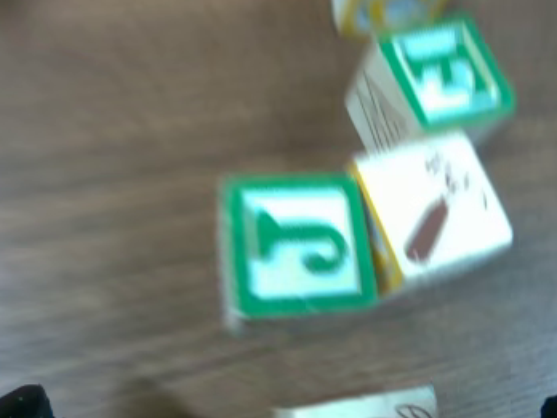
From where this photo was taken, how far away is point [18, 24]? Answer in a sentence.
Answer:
Along the camera's viewing axis, point [18, 24] is 155 millimetres out.
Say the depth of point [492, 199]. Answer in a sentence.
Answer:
The distance between the lens and point [492, 199] is 119 millimetres.
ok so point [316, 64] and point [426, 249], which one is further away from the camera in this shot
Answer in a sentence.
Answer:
Out of point [316, 64] and point [426, 249], the one further from the camera is point [316, 64].
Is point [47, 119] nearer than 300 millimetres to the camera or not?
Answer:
yep
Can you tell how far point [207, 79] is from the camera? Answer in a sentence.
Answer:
The distance from the camera to point [207, 79] comes out to 157 millimetres.
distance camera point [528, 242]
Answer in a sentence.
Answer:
In this image, the depth of point [528, 242] is roughly 150 millimetres.
